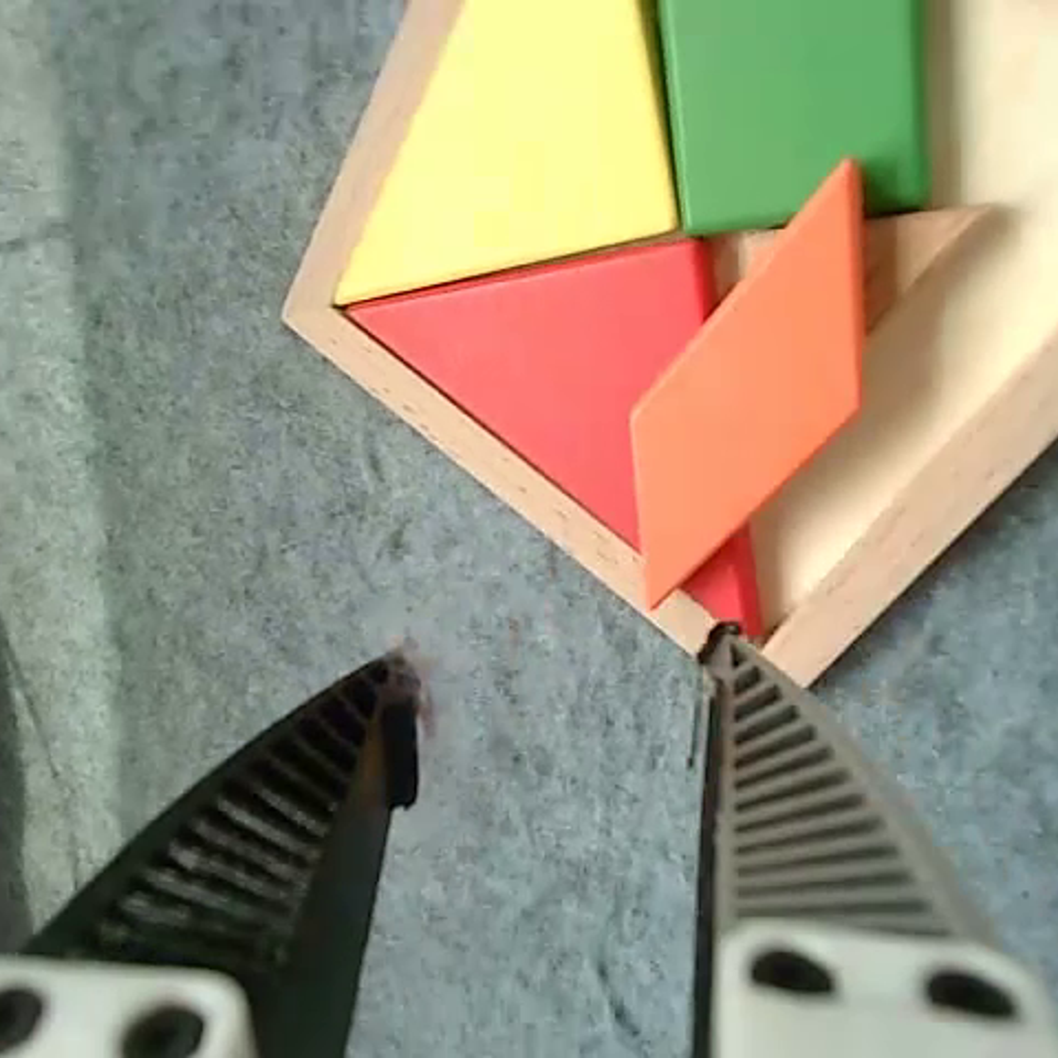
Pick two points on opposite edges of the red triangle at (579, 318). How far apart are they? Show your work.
True size ≈ 4.2 cm
Edges: (490, 428), (638, 247)
Size in pixels = √((638 − 490)² + (428 − 247)²) = 234 px
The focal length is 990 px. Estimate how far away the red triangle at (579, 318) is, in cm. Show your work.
Distance = focal length × true size ÷ size in pixels = 990 × 4.2 ÷ 234 = 17.8 cm
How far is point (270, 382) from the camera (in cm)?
21.6
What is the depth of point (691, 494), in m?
0.163
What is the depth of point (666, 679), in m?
0.194
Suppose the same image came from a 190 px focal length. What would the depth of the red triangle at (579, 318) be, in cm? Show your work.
Distance = focal length × true size ÷ size in pixels = 190 × 4.2 ÷ 234 = 3.4 cm
